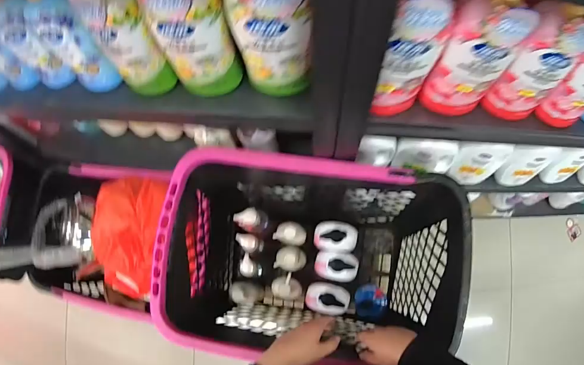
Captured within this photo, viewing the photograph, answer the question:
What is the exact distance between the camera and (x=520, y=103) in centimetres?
46.1

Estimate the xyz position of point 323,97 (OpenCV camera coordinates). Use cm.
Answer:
(4.0, -10.8, 46.2)

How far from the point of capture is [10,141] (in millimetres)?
868

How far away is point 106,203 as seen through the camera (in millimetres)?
799

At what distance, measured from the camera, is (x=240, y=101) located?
1.880ft

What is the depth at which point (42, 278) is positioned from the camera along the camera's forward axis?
79.8 cm

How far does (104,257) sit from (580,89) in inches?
39.37

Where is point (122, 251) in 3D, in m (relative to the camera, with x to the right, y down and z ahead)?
(-0.367, 0.159, 0.733)

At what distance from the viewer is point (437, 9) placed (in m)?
0.31

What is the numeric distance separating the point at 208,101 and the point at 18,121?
63.9 cm

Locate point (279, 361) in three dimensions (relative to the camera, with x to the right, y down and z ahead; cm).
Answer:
(-1.9, 23.8, 44.5)

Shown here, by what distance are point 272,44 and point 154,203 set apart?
0.53 metres

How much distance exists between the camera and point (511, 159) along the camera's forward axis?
698 millimetres

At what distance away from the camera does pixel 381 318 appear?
88.7cm

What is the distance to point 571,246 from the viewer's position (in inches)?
45.72
